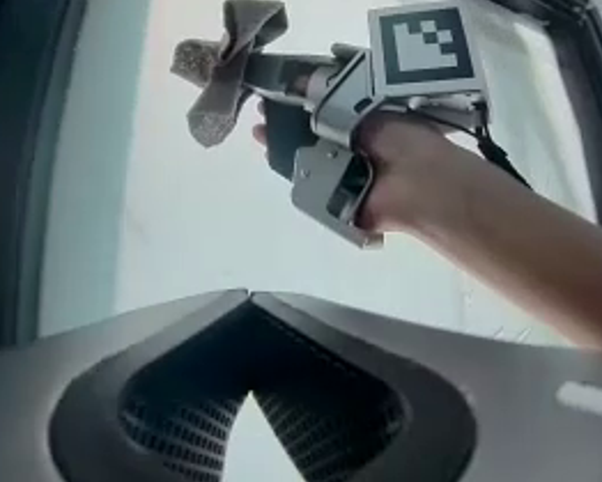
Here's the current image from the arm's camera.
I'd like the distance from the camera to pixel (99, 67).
23.7cm from the camera.
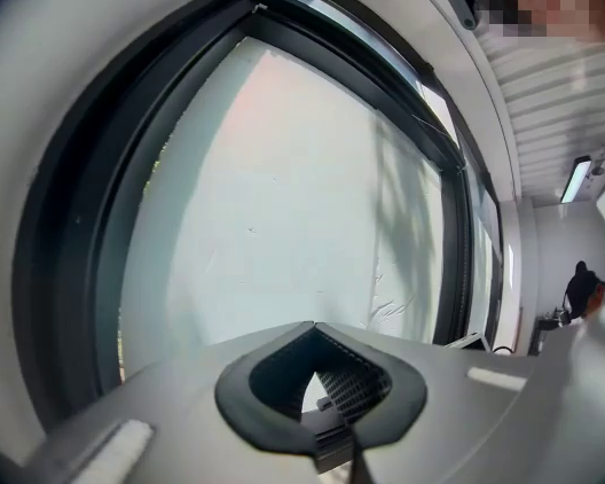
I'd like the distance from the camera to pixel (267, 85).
25.0cm from the camera.
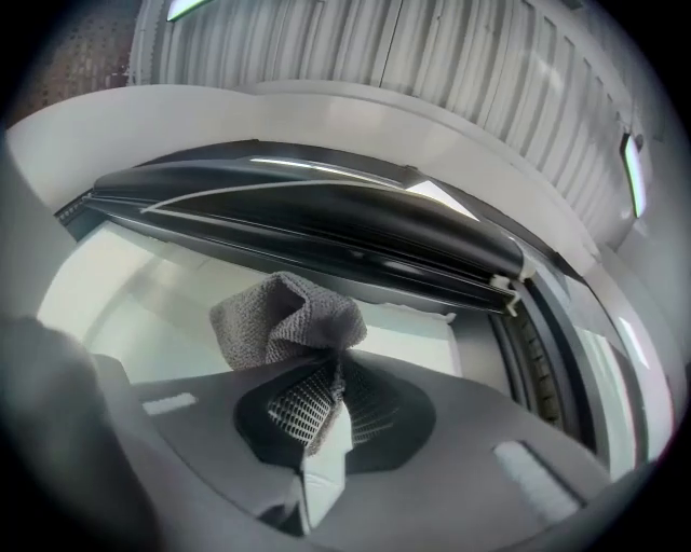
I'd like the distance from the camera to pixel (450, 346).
15.1cm from the camera.
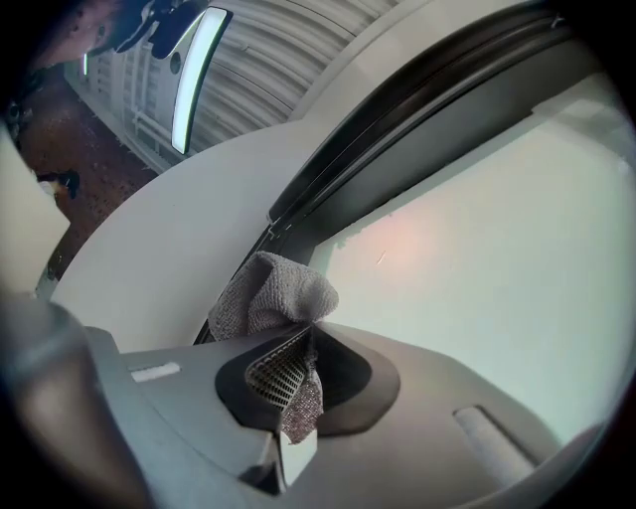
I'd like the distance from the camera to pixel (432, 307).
7.6cm from the camera.
